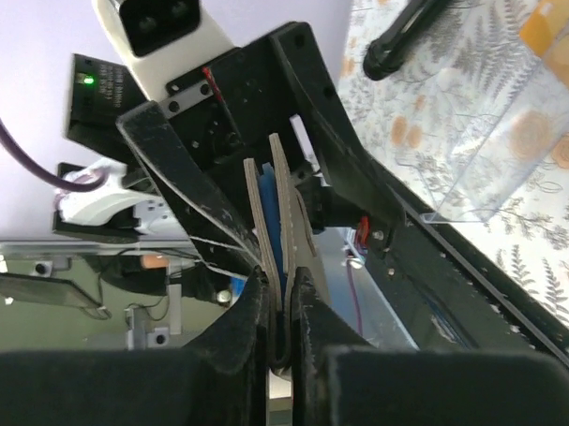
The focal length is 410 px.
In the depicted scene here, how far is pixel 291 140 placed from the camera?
254 mm

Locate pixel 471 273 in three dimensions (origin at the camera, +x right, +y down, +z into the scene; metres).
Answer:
(0.186, 0.060, 0.400)

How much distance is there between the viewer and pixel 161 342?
0.974 metres

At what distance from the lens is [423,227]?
48.1cm

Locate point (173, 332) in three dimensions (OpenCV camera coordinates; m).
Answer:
(-0.268, 0.291, 0.978)

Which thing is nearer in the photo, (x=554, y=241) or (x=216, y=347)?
(x=216, y=347)

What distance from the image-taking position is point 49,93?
0.734m

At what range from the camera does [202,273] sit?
40.28 inches

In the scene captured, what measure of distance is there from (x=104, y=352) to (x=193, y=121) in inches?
8.21

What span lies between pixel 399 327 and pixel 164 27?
1.465 feet

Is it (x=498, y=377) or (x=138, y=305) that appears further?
(x=138, y=305)

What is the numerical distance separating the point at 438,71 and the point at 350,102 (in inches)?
10.15

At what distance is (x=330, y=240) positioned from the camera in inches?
30.31

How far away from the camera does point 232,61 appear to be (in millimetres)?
219

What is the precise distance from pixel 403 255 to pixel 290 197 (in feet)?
1.356

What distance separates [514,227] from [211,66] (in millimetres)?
283

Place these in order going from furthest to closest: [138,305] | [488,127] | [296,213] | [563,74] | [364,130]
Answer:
[138,305], [364,130], [488,127], [563,74], [296,213]

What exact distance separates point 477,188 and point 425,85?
0.157 m

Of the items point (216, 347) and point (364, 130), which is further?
point (364, 130)

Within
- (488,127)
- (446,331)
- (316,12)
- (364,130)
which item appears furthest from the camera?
(316,12)

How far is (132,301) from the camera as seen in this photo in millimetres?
982

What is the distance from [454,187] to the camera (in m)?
0.424

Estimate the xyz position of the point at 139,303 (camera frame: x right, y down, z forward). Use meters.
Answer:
(-0.348, 0.217, 0.964)
